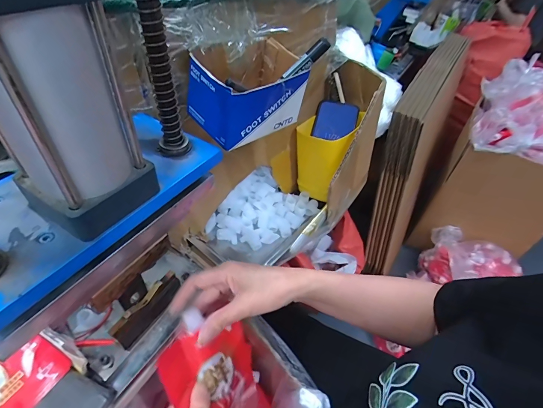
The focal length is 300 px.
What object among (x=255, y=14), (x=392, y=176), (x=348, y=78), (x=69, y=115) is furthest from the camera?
(x=392, y=176)

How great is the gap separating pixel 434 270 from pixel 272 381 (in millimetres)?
891

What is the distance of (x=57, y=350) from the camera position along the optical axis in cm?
35.0

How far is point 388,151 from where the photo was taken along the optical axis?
818 millimetres

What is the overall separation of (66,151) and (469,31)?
1857 millimetres

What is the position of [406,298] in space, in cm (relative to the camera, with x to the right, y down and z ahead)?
(16.3, 11.4, 36.5)

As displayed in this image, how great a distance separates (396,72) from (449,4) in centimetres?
45.3

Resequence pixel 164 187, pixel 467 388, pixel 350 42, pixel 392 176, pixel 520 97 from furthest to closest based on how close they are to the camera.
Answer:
pixel 520 97, pixel 350 42, pixel 392 176, pixel 164 187, pixel 467 388

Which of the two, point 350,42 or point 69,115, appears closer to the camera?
point 69,115

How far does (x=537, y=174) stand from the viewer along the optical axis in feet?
3.468

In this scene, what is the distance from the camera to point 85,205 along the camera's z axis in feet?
0.693

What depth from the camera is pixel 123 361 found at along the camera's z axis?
1.235ft

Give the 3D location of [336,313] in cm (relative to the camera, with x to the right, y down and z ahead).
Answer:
(8.0, 13.4, 37.0)

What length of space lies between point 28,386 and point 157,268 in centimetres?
20.2

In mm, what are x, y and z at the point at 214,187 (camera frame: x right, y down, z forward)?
(-91, -26, 483)

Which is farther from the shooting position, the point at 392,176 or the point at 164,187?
the point at 392,176

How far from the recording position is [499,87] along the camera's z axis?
114.3cm

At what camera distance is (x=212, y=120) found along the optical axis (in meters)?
0.329

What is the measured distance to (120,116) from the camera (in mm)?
211

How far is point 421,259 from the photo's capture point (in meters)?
1.308

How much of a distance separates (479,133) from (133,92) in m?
1.103

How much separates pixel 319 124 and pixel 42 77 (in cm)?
46.5
